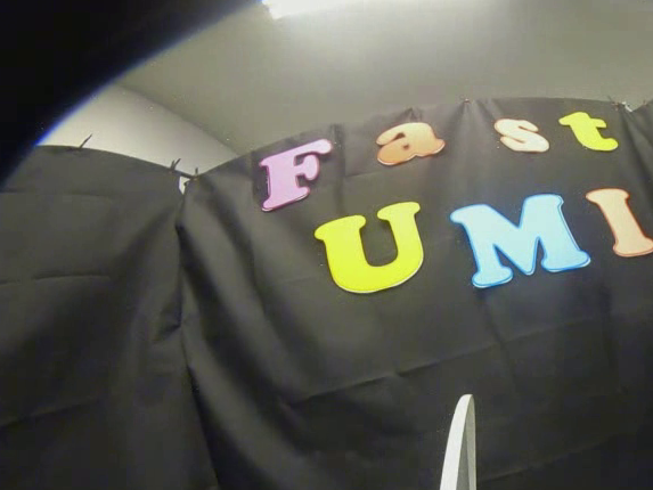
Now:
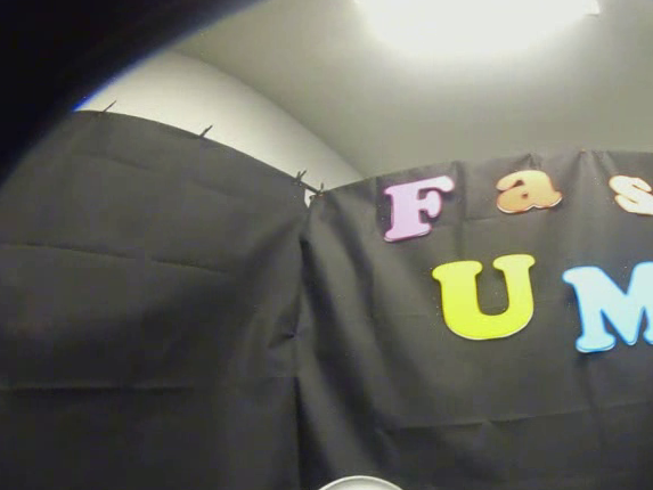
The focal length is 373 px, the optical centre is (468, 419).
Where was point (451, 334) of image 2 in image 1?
[341, 291]
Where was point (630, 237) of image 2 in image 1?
[518, 174]
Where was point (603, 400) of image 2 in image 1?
[509, 336]
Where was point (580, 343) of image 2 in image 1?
[476, 279]
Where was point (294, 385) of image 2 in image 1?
[188, 377]
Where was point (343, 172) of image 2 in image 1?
[219, 154]
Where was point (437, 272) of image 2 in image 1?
[319, 233]
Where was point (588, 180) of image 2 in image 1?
[472, 126]
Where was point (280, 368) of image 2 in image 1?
[170, 362]
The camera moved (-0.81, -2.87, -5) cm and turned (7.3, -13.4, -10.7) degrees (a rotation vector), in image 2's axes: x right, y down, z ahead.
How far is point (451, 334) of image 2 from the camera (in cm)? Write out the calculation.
Match in image 1: (341, 291)
Lens distortion: too large to triangulate
Estimated depth ≈ 109.0 cm
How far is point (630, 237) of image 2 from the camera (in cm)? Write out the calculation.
Match in image 1: (518, 174)
Lens distortion: too large to triangulate
Estimated depth ≈ 101.8 cm
